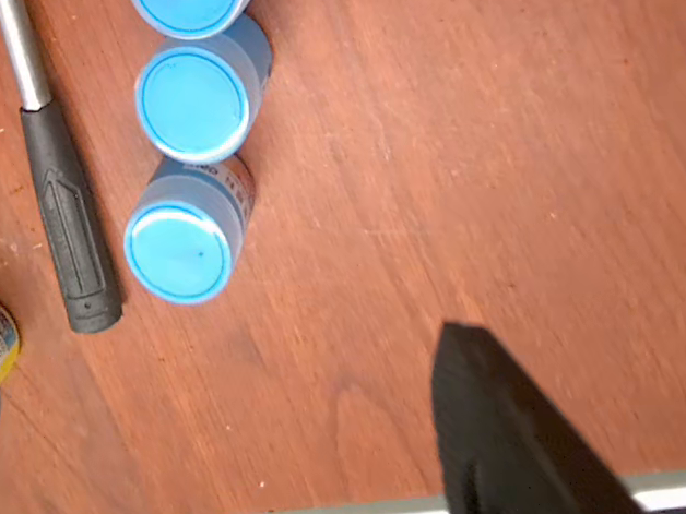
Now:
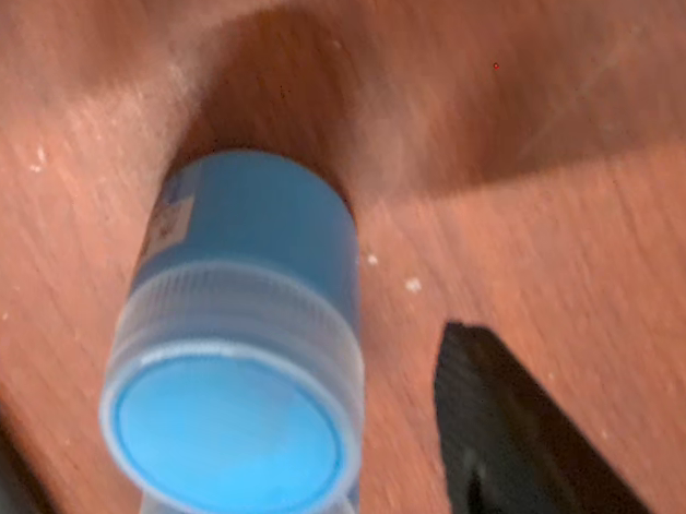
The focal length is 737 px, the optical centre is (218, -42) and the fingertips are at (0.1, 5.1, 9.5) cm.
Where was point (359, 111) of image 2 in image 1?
out of view
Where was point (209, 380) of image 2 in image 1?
out of view
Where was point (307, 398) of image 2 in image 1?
out of view
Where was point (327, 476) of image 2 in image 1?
[231, 0]
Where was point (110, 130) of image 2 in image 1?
out of view
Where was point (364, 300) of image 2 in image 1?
out of view
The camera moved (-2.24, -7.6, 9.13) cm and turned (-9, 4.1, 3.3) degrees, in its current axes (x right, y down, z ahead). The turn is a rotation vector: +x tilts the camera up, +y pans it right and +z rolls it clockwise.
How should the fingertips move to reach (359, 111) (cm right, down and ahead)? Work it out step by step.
Match in image 1: out of view, so can't triangulate
Depth ≈ 10.3 cm
Right of the camera = (x − centre x) × depth / focal length = (359 − 218) × 10.3 / 737 = 2.0 cm
Down from the camera = (y − centre y) × depth / focal length = (111 − (-42)) × 10.3 / 737 = 2.1 cm
Offset = (right, down, depth) − fingertips = (2.0, 2.1, 10.3) − (0.1, 5.1, 9.5) = (1.9, -3.0, 0.8) cm
Between the fingers? no
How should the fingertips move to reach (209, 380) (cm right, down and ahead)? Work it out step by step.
Match in image 1: out of view, so can't triangulate
Depth ≈ 8.6 cm
Right of the camera ≈ -0.1 cm
Down from the camera ≈ 4.6 cm
Offset = (right, down, depth) − fingertips = (-0.1, 4.6, 8.6) − (0.1, 5.1, 9.5) = (-0.2, -0.5, -0.9) cm
Between the fingers? yes
